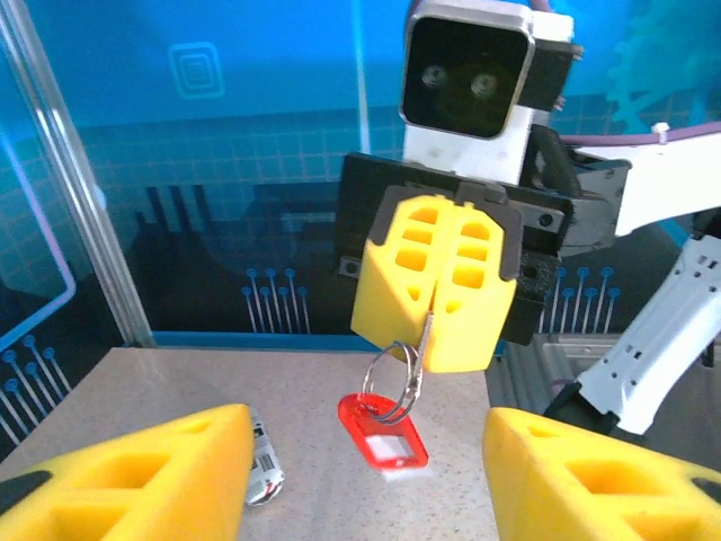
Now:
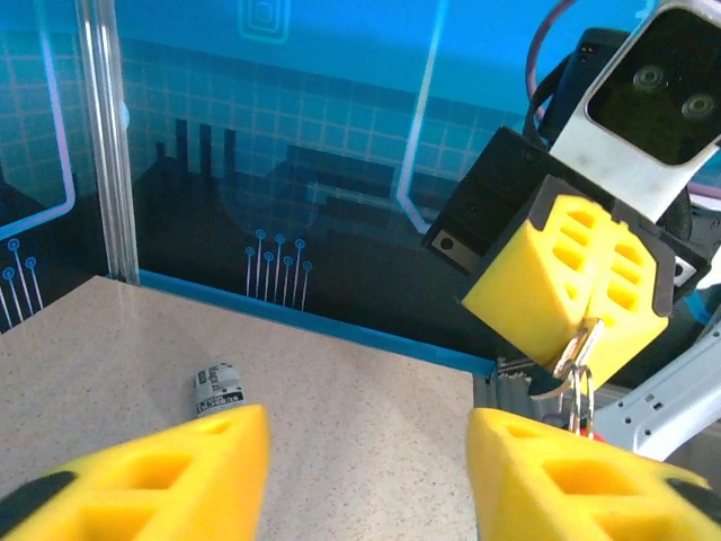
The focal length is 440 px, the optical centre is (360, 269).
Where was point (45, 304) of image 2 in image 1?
[72, 387]
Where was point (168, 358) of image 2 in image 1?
[191, 410]
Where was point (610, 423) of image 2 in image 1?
[599, 381]
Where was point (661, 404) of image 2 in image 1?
[640, 352]
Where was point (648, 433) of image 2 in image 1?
[633, 383]
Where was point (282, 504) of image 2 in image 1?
[317, 524]
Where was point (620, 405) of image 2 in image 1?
[605, 361]
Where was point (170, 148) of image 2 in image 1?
[149, 215]
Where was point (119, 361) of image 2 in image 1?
[148, 423]
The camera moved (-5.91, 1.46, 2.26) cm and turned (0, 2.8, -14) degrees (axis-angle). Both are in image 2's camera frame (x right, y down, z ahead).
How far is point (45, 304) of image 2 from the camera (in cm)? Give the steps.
Same point in image 1: (72, 387)
Lens distortion: small
Corrected for the turn = (72, 387) rotated by (0, -2.8, 14) degrees = (19, 313)
Parallax in x = 19 − 45 = -26 px
Pixels from centre = 19 − 360 = -341 px
Depth = (focal length × move right − pixels from centre × move ahead) ÷ parallax = (440 × (-5.91) − (-341) × 2.26) ÷ (-26) = (-2600.4 − (-770.66)) ÷ (-26) = -1829.74 ÷ (-26) = 70.4 cm
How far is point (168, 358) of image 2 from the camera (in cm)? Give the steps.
Same point in image 1: (191, 410)
Lens distortion: small
Corrected for the turn = (191, 410) rotated by (0, -2.8, 14) degrees = (136, 364)
Parallax in x = 136 − 168 = -32 px
Pixels from centre = 136 − 360 = -224 px
Depth = (focal length × move right − pixels from centre × move ahead) ÷ parallax = (440 × (-5.91) − (-224) × 2.26) ÷ (-32) = (-2600.4 − (-506.24)) ÷ (-32) = -2094.16 ÷ (-32) = 65.4 cm
